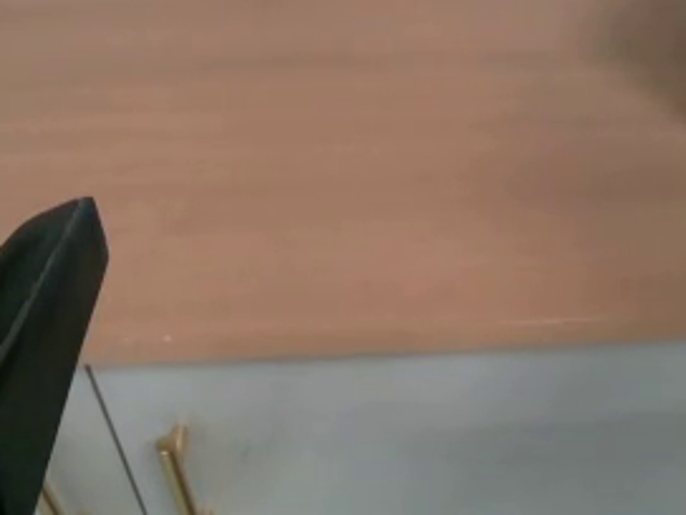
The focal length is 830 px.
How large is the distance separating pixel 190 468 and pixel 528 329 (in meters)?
0.216

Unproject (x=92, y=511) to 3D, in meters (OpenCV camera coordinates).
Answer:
(-0.158, 0.160, 0.520)

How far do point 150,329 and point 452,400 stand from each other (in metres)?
0.162

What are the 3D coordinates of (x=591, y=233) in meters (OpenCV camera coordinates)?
(0.136, -0.013, 0.451)

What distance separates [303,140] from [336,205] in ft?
0.231

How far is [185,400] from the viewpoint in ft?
1.402

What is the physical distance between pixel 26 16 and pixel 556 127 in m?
0.424

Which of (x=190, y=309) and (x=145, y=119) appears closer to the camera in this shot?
(x=190, y=309)

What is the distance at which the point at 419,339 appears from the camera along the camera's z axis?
401 millimetres

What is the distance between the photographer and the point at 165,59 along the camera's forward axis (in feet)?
1.970

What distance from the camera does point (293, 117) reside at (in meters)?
0.540

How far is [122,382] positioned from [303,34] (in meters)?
0.326

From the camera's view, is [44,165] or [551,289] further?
[44,165]

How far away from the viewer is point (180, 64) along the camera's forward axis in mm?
597

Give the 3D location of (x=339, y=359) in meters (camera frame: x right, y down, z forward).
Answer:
(-0.002, 0.050, 0.404)

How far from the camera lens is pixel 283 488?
20.11 inches

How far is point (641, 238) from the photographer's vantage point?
0.447 meters

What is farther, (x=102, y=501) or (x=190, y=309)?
(x=102, y=501)

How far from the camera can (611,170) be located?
0.491 m

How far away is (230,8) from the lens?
0.661 metres

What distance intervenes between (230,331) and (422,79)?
0.257 metres
